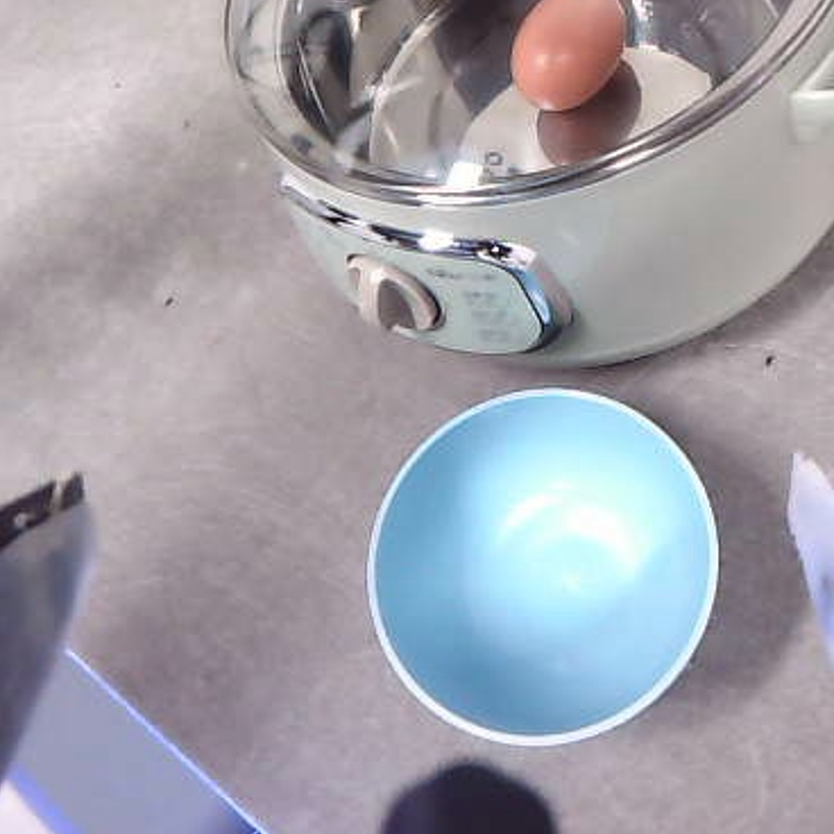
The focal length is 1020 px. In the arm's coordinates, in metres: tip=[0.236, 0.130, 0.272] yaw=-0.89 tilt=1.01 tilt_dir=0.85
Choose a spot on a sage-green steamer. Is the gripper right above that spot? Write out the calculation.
Sage-green steamer: at (728, 218)
Going straight down, the gripper lands at: (654, 827)
Offset right in the image ≈ 0.053 m
Offset up in the image ≈ 0.169 m
Image right, in the arm's axes = (cos(yaw), sin(yaw)) = (cos(-0.89), sin(-0.89)) = (0.629, -0.777)
Image up, in the arm's axes = (-sin(yaw), cos(yaw)) = (0.777, 0.629)
Move = offset right × image right + offset up × image up = 0.053 × (0.629, -0.777) + 0.169 × (0.777, 0.629) = (0.165, 0.065) m
Target = tip + move = (0.236, 0.130) + (0.165, 0.065) = (0.401, 0.195) m
Length of the move = √(0.165² + 0.065²) = 0.177 m
Lined up (within 0.02 m)? 0.177 ≥ 0.02, so no
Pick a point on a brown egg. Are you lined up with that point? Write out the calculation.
Brown egg: at (574, 44)
Going straight down, the gripper lands at: (654, 827)
Offset right in the image ≈ 0.008 m, ignoring height (the point only appears left of the landing spot because of the viewpoint)
Offset up in the image ≈ 0.270 m
Image right, in the arm's axes = (cos(yaw), sin(yaw)) = (cos(-0.89), sin(-0.89)) = (0.629, -0.777)
Image up, in the arm's axes = (-sin(yaw), cos(yaw)) = (0.777, 0.629)
Move = offset right × image right + offset up × image up = 0.008 × (0.629, -0.777) + 0.270 × (0.777, 0.629) = (0.215, 0.164) m
Target = tip + move = (0.236, 0.130) + (0.215, 0.164) = (0.451, 0.294) m
Length of the move = √(0.215² + 0.164²) = 0.270 m
Lined up (within 0.02 m)? 0.270 ≥ 0.02, so no
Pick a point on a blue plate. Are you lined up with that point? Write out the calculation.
Blue plate: at (540, 563)
Going straight down, the gripper lands at: (654, 827)
Offset right in the image ≈ -0.032 m
Offset up in the image ≈ 0.089 m
Image right, in the arm's axes = (cos(yaw), sin(yaw)) = (cos(-0.89), sin(-0.89)) = (0.629, -0.777)
Image up, in the arm's axes = (-sin(yaw), cos(yaw)) = (0.777, 0.629)
Move = offset right × image right + offset up × image up = -0.032 × (0.629, -0.777) + 0.089 × (0.777, 0.629) = (0.049, 0.081) m
Target = tip + move = (0.236, 0.130) + (0.049, 0.081) = (0.285, 0.211) m
Length of the move = √(0.049² + 0.081²) = 0.095 m
Lined up (within 0.02 m)? 0.095 ≥ 0.02, so no
